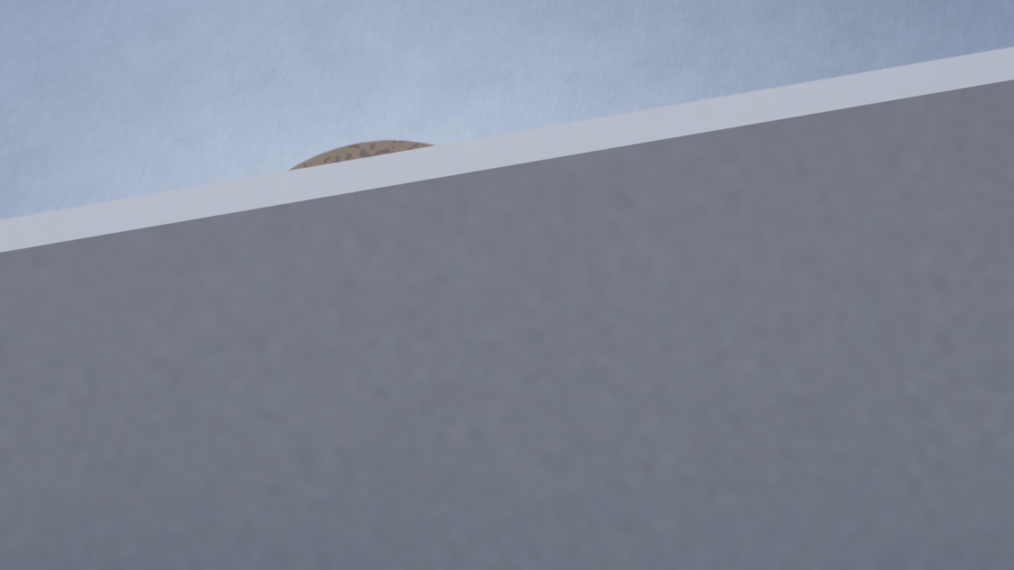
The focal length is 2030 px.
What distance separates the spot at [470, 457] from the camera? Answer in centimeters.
The distance from the camera to the spot at [470, 457] comes out to 43.0 cm.
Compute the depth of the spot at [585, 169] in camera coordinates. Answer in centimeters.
In this image, the depth of the spot at [585, 169] is roughly 37.6 cm.
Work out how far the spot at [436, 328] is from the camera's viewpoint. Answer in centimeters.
The camera sees the spot at [436, 328] at a depth of 40.1 cm.
